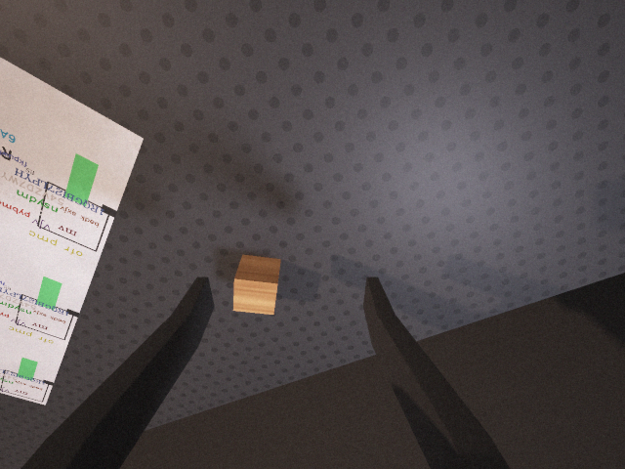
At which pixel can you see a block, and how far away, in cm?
(256,284), 17.6 cm

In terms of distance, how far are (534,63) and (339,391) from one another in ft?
1.768

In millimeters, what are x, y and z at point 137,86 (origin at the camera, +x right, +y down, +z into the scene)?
(-88, -74, 145)

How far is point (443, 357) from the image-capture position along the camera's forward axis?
491mm

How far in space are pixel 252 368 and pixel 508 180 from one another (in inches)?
9.54

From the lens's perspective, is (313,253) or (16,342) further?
(16,342)

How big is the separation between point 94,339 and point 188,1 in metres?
0.248

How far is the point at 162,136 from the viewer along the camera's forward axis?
0.157m

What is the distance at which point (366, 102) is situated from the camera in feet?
0.493

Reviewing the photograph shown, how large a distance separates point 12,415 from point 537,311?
698 mm

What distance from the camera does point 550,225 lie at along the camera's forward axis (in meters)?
0.189

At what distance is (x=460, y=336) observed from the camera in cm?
50.6

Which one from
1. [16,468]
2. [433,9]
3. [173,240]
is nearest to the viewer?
[433,9]

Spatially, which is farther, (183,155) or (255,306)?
(255,306)

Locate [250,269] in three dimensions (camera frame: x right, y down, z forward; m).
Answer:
(-0.039, 0.022, 0.184)

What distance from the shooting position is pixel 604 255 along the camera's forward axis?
20.2cm

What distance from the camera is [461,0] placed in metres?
0.130

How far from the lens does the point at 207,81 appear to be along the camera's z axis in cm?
14.4
